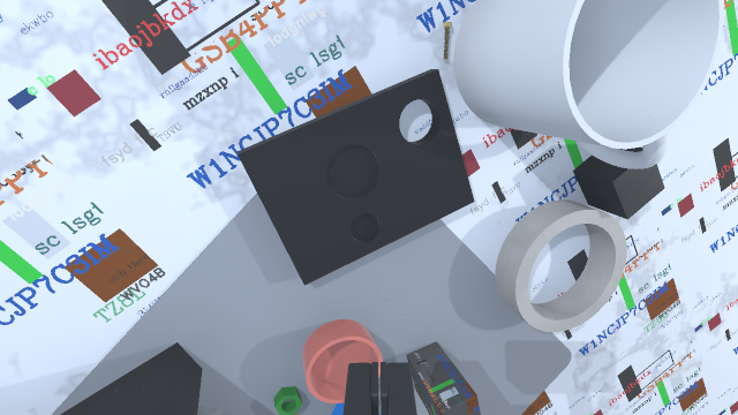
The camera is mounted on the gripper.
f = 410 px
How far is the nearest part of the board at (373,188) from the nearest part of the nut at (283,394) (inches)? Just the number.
3

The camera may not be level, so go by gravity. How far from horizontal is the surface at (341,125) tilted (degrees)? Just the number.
0

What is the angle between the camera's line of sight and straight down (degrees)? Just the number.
25

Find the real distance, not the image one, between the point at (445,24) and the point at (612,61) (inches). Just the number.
4

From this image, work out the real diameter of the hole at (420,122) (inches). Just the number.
1

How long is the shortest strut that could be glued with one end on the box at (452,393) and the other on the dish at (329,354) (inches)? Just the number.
1

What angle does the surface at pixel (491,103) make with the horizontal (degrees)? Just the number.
90

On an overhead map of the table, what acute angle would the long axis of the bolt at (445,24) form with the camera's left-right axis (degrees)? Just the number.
90

